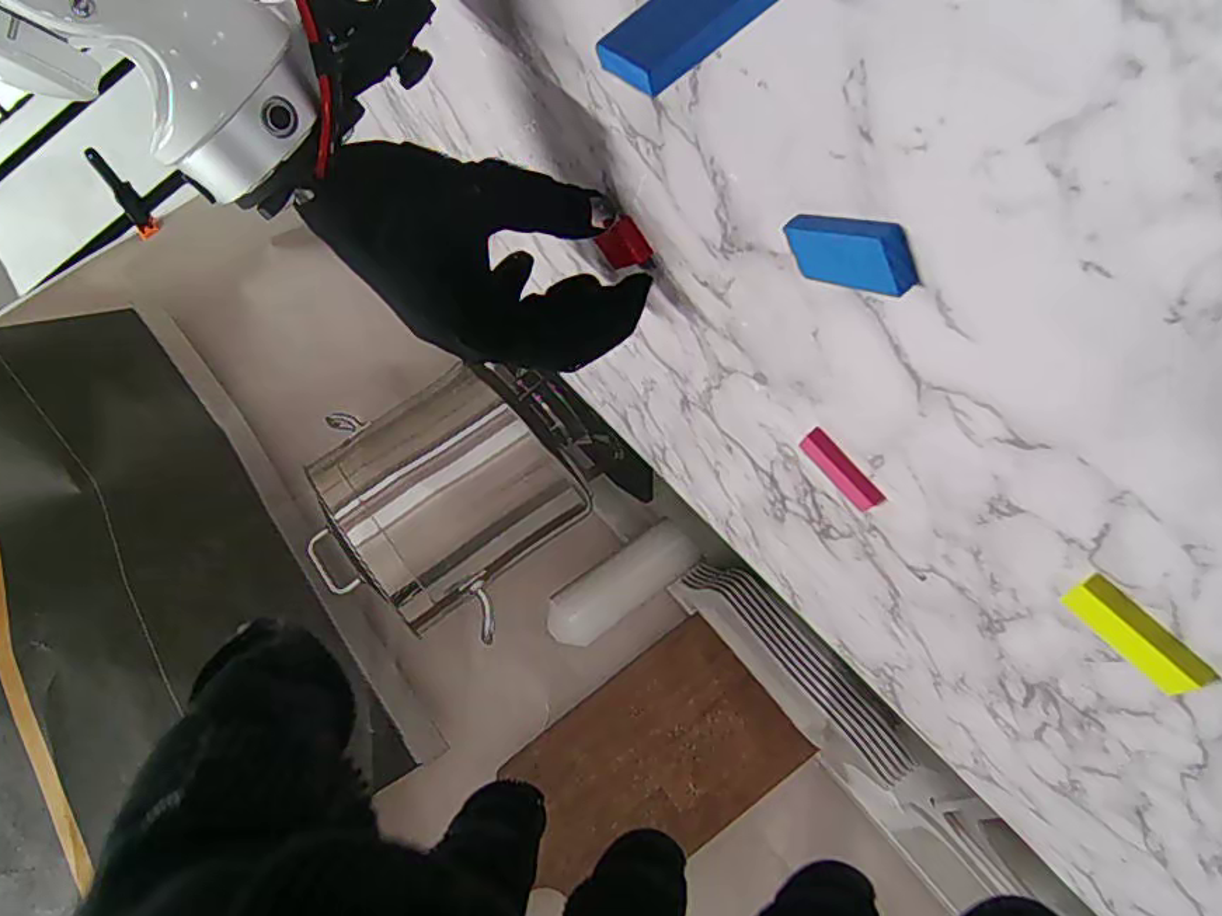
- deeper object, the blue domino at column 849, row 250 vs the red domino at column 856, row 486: the red domino
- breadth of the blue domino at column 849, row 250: 2.0 cm
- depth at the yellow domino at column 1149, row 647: 23.5 cm
